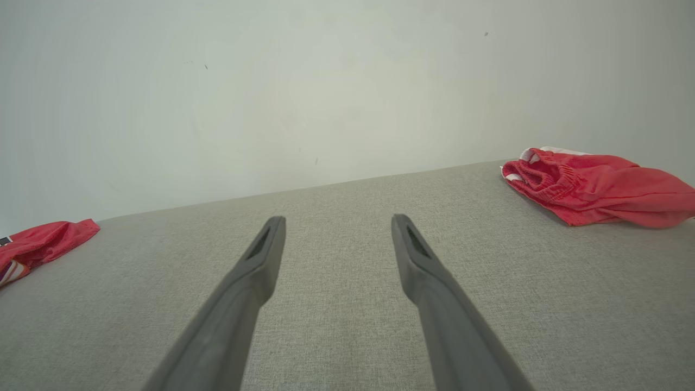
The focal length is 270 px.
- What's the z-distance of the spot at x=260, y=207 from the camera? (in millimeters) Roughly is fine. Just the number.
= 442
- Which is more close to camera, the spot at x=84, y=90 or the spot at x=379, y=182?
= spot at x=379, y=182
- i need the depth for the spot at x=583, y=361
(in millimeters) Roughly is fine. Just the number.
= 168
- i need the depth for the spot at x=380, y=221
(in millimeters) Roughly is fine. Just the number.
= 342
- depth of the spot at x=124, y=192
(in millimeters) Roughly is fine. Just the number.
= 715
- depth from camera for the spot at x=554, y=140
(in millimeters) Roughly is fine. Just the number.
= 580
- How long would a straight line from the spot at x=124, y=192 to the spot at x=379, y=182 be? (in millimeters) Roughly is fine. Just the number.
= 725
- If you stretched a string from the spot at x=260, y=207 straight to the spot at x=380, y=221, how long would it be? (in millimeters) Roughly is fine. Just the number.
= 214
